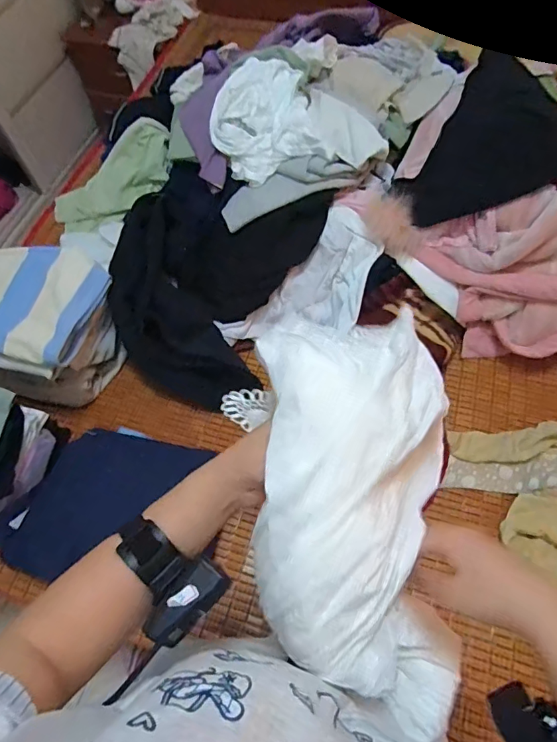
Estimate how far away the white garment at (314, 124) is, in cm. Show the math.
Opposite edges: (211, 141), (386, 141)
Real size ≈ 37.1 cm
Apparent size = 386 - 211 = 175 px
Focal length ≈ 460 px
Depth = focal length * real size / apparent size = 460 * 37.1 / 175 = 97.5 cm
